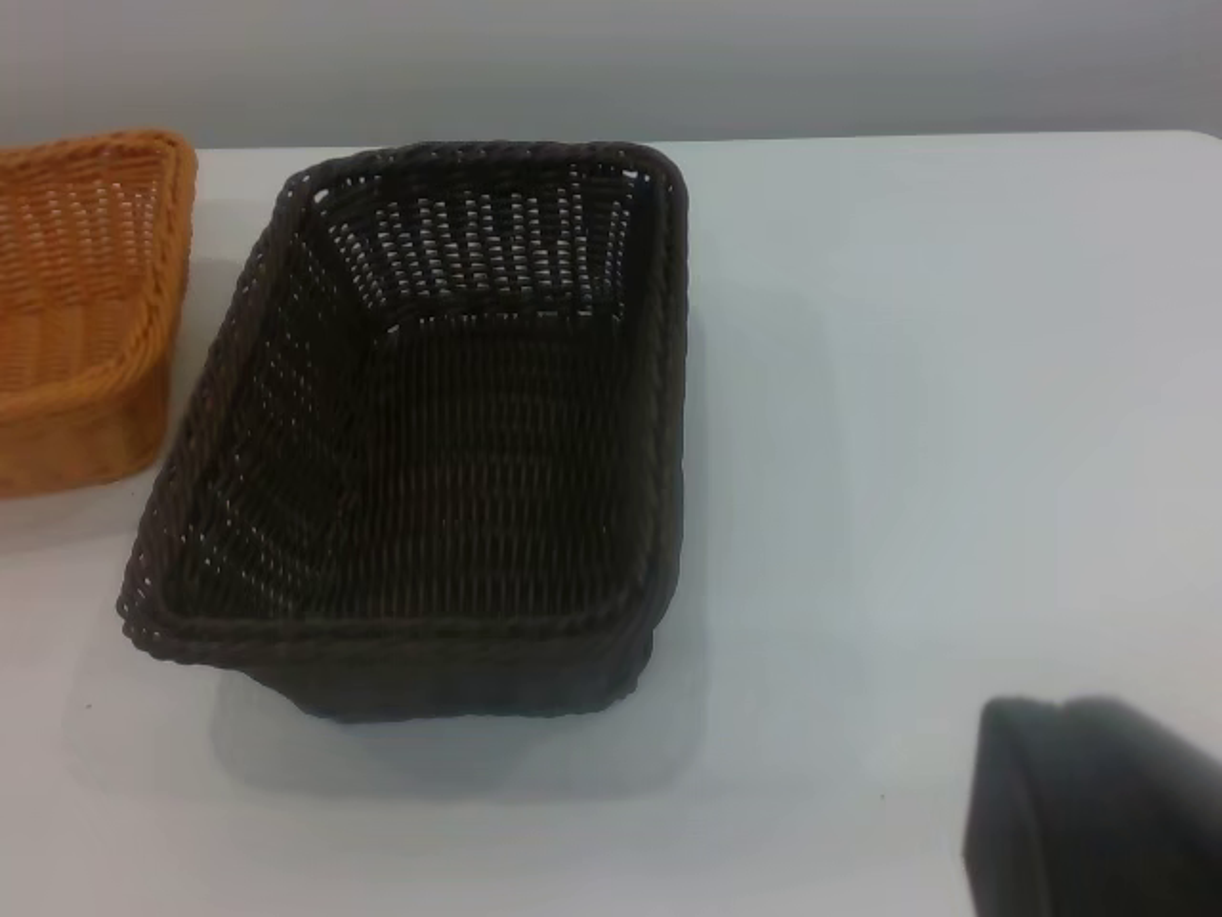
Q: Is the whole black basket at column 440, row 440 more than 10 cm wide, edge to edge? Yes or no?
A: Yes
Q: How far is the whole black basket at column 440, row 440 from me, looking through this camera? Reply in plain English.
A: Seen from the camera, the whole black basket at column 440, row 440 lies at a depth of 54.7 cm.
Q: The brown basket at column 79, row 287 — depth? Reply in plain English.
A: In camera coordinates, the brown basket at column 79, row 287 has a depth of 61.3 cm.
